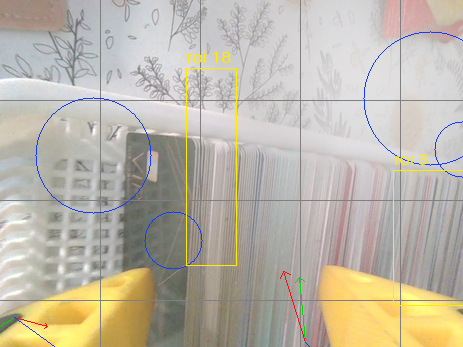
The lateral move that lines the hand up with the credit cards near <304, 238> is 2.7 cm right.
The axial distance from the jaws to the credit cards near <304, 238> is 1.8 cm.
